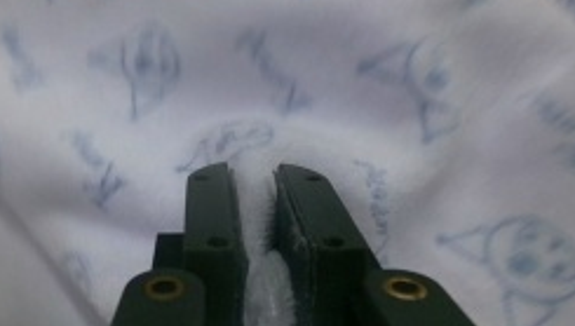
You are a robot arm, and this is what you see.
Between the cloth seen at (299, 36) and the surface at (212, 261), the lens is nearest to the surface at (212, 261).
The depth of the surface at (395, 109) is 6.2 inches.
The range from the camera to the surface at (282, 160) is 4.8 inches.
